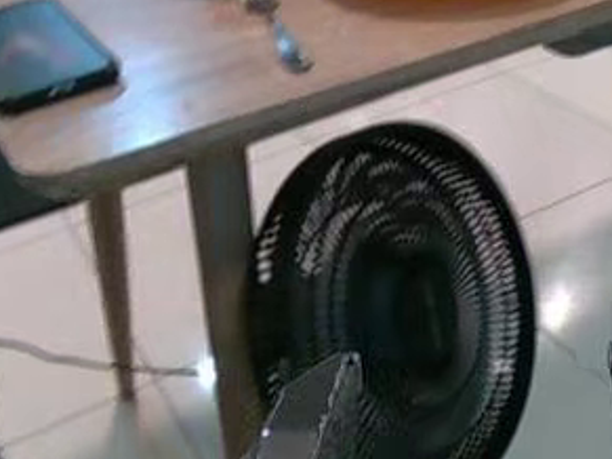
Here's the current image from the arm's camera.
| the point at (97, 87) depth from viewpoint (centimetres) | 50.3 |
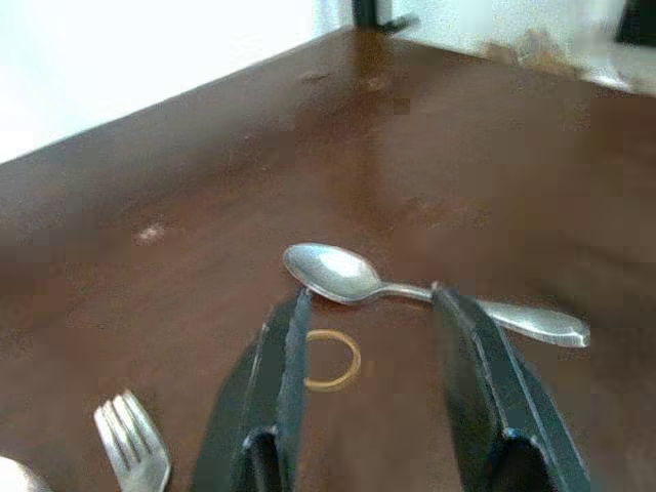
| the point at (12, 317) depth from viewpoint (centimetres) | 30.3 |
